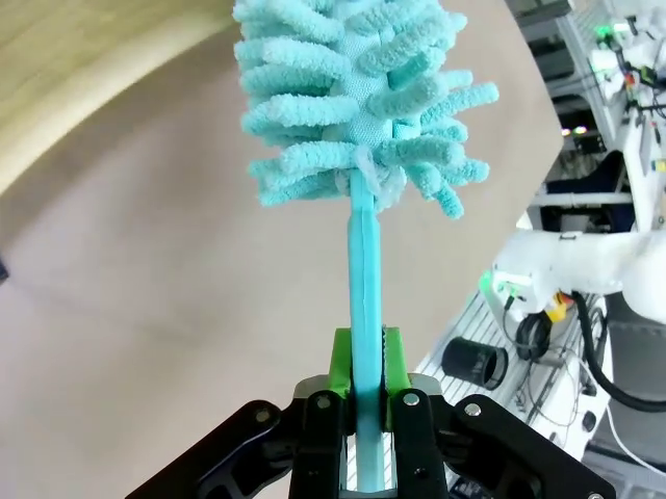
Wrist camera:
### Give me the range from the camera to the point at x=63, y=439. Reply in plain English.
The distance between the lens and the point at x=63, y=439 is 23.2 centimetres.

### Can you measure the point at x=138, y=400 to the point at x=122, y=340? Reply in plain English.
The distance from the point at x=138, y=400 to the point at x=122, y=340 is 5.4 centimetres.

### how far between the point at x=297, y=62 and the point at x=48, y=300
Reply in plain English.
The point at x=297, y=62 and the point at x=48, y=300 are 26.3 centimetres apart.

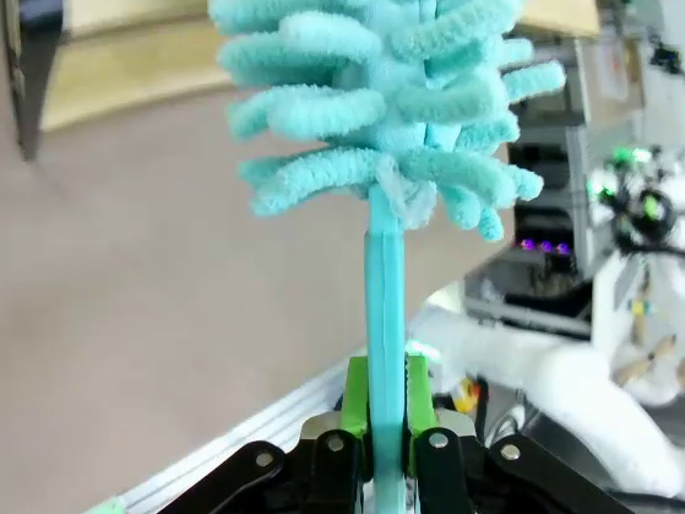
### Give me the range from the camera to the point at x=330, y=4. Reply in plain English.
The distance between the lens and the point at x=330, y=4 is 9.8 centimetres.

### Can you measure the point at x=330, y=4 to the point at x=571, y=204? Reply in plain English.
The distance from the point at x=330, y=4 to the point at x=571, y=204 is 176.1 centimetres.

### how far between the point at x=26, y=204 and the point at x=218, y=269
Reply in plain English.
The point at x=26, y=204 and the point at x=218, y=269 are 22.1 centimetres apart.

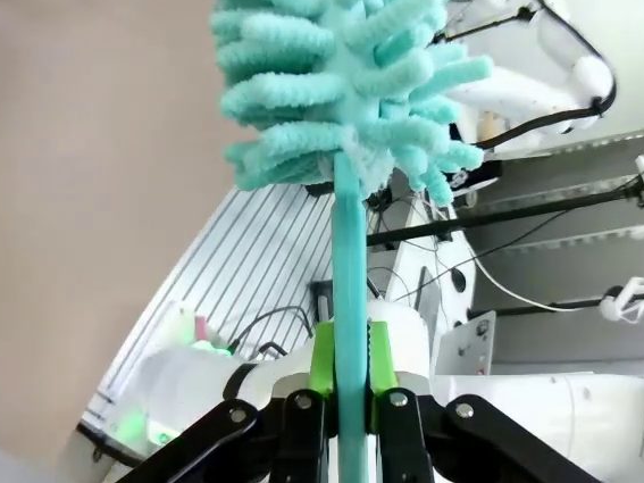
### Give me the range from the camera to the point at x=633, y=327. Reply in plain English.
The distance between the lens and the point at x=633, y=327 is 219.6 centimetres.

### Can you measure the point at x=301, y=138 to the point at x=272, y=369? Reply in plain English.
The distance from the point at x=301, y=138 to the point at x=272, y=369 is 37.8 centimetres.

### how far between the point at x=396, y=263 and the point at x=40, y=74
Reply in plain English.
The point at x=396, y=263 and the point at x=40, y=74 are 89.2 centimetres apart.

